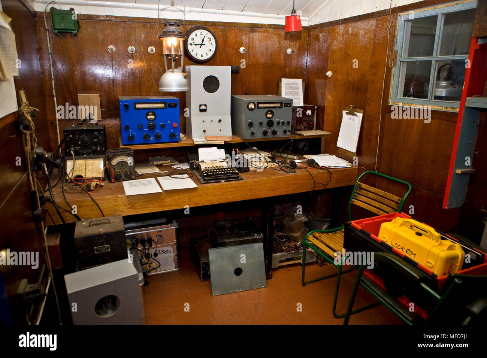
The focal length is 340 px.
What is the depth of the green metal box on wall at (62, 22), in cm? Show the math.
Edges: (51, 22), (79, 22)
Physical size ≈ 20.7 cm
Size in pixels = 79 - 51 = 28 px
Distance = focal length * physical size / size in pixels = 340 * 20.7 / 28 = 251.4 cm
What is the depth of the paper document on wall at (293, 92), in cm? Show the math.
Edges: (293, 78), (293, 106)
Physical size ≈ 26.6 cm
Size in pixels = 106 - 78 = 28 px
Distance = focal length * physical size / size in pixels = 340 * 26.6 / 28 = 323.0 cm
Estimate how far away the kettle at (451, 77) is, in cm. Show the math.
Edges: (454, 59), (454, 101)
Physical size ≈ 26.0 cm
Size in pixels = 101 - 59 = 42 px
Distance = focal length * physical size / size in pixels = 340 * 26.0 / 42 = 210.5 cm
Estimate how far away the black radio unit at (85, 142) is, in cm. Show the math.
Edges: (63, 140), (106, 140)
Physical size ≈ 30.7 cm
Size in pixels = 106 - 63 = 43 px
Distance = focal length * physical size / size in pixels = 340 * 30.7 / 43 = 242.7 cm
